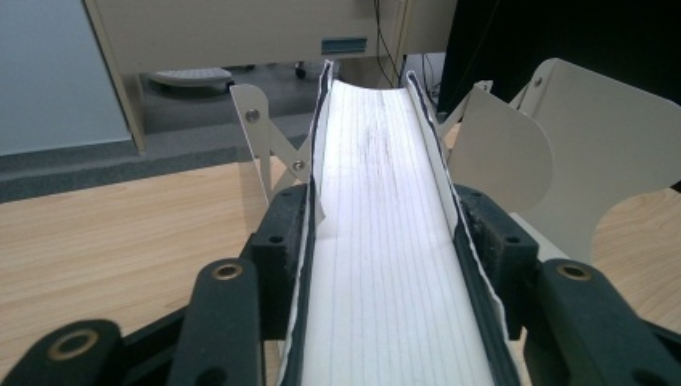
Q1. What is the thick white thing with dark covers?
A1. It is a thick book, seen along the edges of its pages.

Q2. How far is the spot at pixel (224,105) from me, looking through this camera?
A2. About 184.9 cm from the camera.

Q3. Please determine whether the spot at pixel (90,340) is closer to the camera than the book at (386,242). Return a boolean.
A3. True

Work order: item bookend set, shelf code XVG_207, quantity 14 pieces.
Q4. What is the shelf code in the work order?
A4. The shelf code is XVG_207.

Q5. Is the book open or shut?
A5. Shut

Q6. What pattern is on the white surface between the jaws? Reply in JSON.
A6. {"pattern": "thin lengthwise lines"}

Q7. Tell me how far it is between the book at (386,242) and the spot at pixel (69,307).
A7. Just about 30.4 cm.

